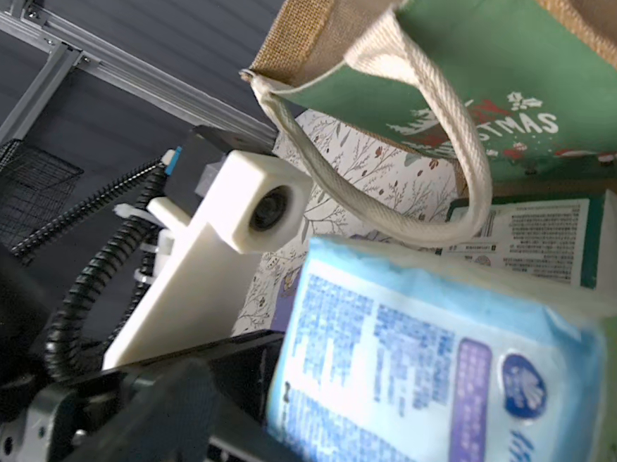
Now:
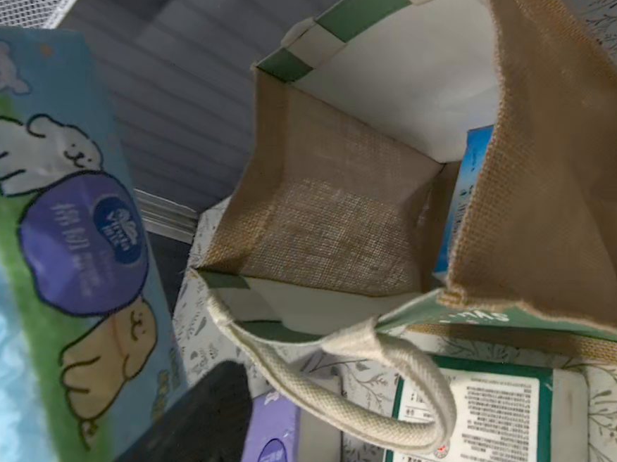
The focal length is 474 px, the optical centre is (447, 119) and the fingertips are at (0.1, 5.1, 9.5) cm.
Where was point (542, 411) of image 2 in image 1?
[591, 226]
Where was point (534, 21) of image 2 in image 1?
out of view
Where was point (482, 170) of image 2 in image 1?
out of view
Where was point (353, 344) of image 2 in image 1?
[374, 38]
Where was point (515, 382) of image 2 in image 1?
[563, 205]
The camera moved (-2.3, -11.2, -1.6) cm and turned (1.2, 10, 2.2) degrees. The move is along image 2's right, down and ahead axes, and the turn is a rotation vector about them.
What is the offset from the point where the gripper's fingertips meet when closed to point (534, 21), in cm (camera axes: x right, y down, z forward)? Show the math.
In image 1: out of view, so can't triangulate
Estimated depth ≈ 26.9 cm
Right of the camera ≈ 4.9 cm
Down from the camera ≈ -5.2 cm
From the fingertips = (right, down, depth) - fingertips = (4.9, -5.2, 26.9) - (0.1, 5.1, 9.5) = (4.8, -10.3, 17.4) cm
Between the fingers? no
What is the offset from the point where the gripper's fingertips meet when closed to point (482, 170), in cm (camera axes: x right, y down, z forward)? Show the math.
In image 1: out of view, so can't triangulate
Estimated depth ≈ 18.8 cm
Right of the camera = (x - centre x) * depth / focal length = (482 - 447) * 18.8 / 474 = 1.4 cm
Down from the camera = (y - centre y) * depth / focal length = (170 - 119) * 18.8 / 474 = 2.0 cm
From the fingertips = (right, down, depth) - fingertips = (1.4, 2.0, 18.8) - (0.1, 5.1, 9.5) = (1.3, -3.1, 9.3) cm
Between the fingers? no
